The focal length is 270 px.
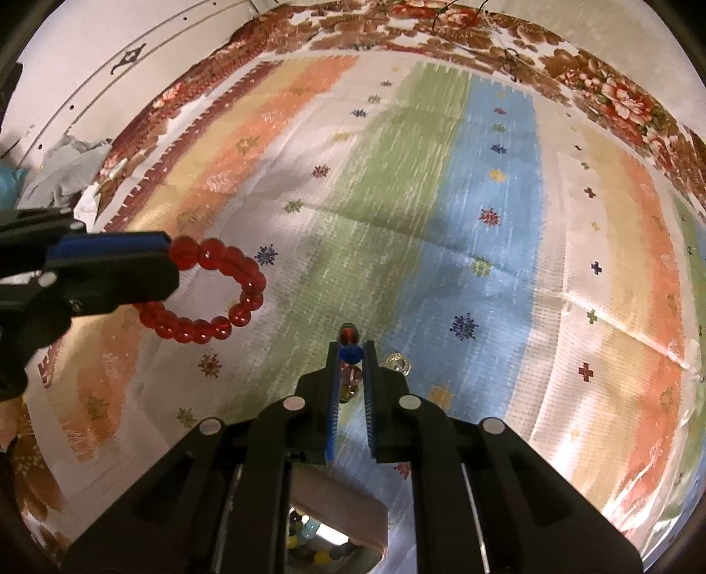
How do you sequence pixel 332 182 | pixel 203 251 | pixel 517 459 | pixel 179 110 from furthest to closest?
pixel 179 110, pixel 332 182, pixel 203 251, pixel 517 459

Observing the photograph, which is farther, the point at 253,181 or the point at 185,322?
the point at 253,181

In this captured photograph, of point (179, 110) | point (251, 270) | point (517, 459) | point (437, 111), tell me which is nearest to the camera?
point (517, 459)

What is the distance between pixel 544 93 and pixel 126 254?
25.56 inches

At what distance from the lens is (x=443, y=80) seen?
348 mm

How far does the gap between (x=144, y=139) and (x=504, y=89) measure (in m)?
0.735

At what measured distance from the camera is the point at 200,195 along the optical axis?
0.297m

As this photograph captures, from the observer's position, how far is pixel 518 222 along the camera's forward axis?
23.4 centimetres

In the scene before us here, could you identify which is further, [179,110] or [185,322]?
[179,110]

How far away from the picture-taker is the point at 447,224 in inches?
9.52

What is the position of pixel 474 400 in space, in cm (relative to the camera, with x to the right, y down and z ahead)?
(9.5, 8.9, 18.3)

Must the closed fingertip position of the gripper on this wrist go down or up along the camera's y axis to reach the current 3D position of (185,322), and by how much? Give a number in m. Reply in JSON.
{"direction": "up", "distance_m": 0.020}

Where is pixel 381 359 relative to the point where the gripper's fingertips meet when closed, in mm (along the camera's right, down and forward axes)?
(21, 21, 78)

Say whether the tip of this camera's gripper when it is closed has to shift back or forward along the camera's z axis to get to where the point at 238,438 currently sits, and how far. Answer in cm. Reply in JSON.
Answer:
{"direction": "back", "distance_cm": 6.4}

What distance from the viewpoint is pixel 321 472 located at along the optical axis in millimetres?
176

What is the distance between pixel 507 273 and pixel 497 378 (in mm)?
94

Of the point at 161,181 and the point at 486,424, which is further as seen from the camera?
the point at 161,181

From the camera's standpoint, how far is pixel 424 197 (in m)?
0.256

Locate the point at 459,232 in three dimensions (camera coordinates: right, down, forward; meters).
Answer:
(0.100, -0.050, 0.237)

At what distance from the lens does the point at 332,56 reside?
1.380 ft

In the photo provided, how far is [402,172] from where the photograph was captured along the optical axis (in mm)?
271

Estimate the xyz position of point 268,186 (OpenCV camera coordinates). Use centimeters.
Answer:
(-9.6, -11.4, 28.5)

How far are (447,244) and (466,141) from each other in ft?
0.531

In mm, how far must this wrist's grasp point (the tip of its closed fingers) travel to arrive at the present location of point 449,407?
108

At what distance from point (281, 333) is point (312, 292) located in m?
0.045

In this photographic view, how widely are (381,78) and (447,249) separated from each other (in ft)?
1.137

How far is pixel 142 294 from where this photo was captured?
2.77 inches
